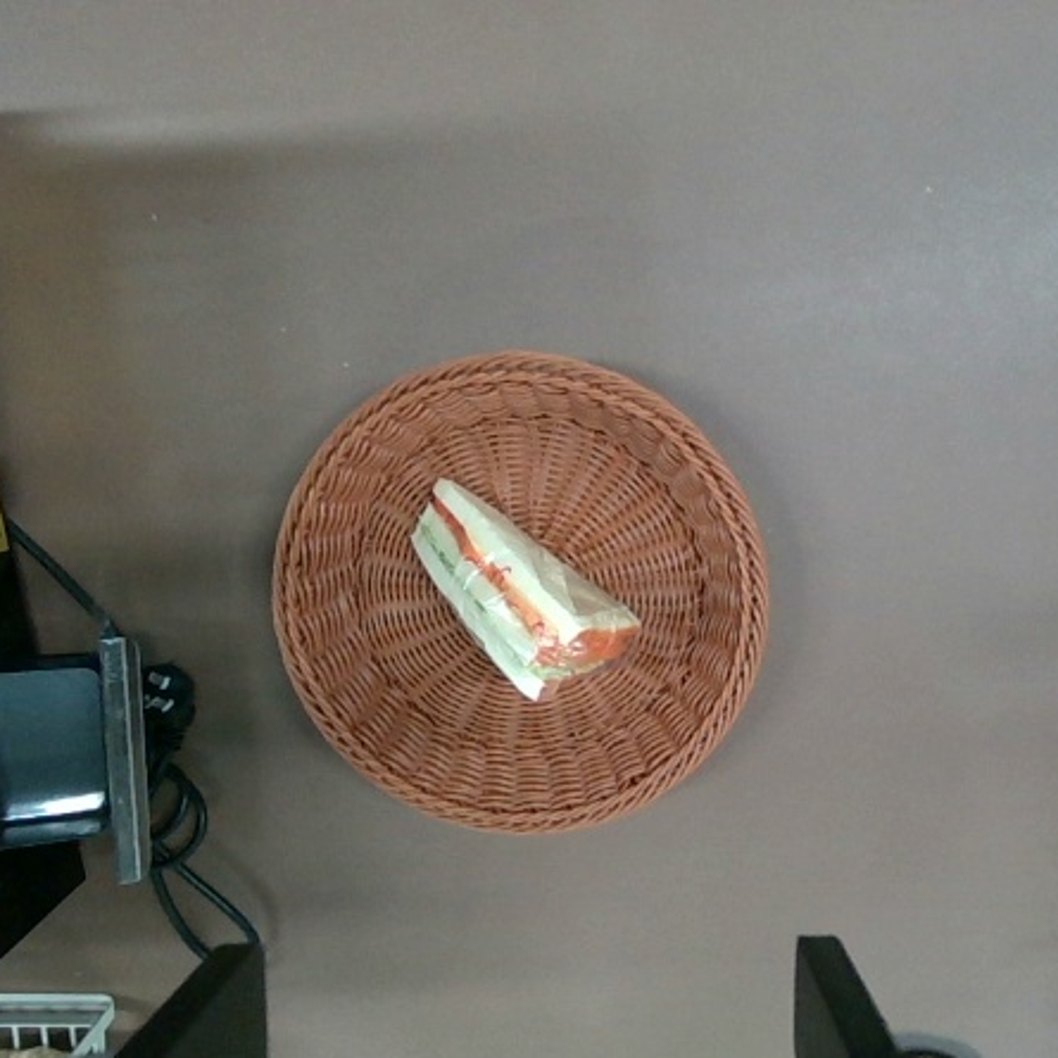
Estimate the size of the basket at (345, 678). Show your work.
Actual size: about 29.6 cm
Edges: (272, 592), (766, 592)
Size in pixels = 766 - 272 = 494 px
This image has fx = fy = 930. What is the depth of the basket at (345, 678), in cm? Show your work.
Distance = focal length * actual size / size in pixels = 930 * 29.6 / 494 = 55.7 cm
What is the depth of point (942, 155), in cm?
56.2
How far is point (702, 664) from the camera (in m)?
0.59
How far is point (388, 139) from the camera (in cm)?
55.0
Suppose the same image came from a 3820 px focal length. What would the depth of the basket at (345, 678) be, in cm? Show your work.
Distance = focal length * actual size / size in pixels = 3820 * 29.6 / 494 = 228.9 cm
